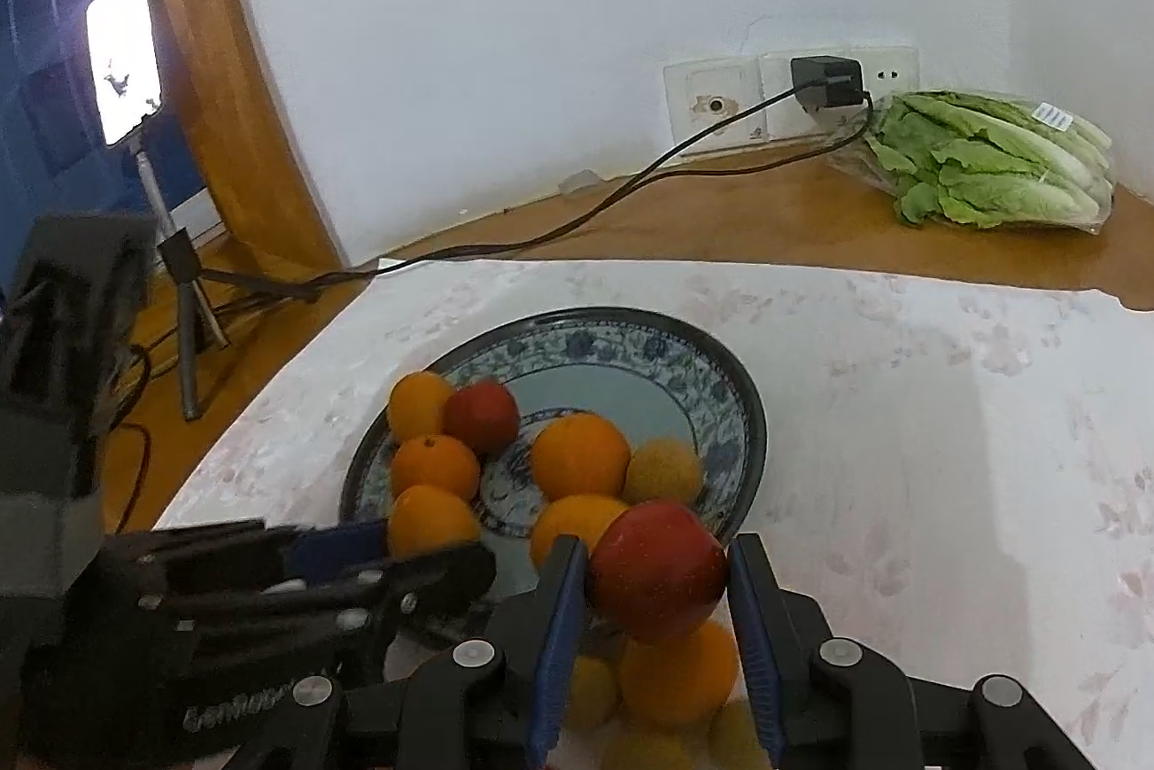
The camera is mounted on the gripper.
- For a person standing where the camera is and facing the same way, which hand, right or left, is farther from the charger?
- left
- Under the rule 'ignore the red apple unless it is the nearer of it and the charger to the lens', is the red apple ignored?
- no
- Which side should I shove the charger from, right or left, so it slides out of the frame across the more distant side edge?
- right
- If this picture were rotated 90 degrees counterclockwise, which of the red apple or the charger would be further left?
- the charger
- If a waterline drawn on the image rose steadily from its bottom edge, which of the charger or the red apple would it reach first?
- the red apple
